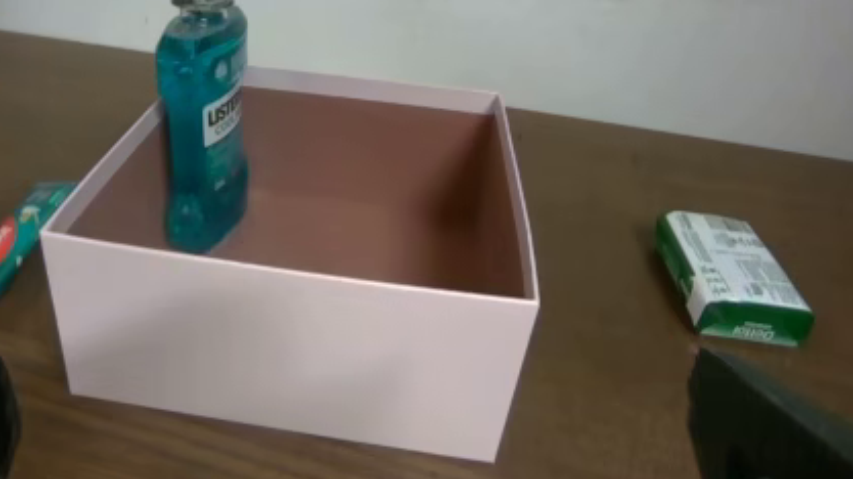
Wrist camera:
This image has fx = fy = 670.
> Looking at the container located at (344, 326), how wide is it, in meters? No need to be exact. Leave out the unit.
0.19
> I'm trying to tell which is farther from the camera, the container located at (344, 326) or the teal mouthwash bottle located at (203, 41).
teal mouthwash bottle
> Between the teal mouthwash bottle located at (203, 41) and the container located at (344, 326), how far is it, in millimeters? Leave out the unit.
161
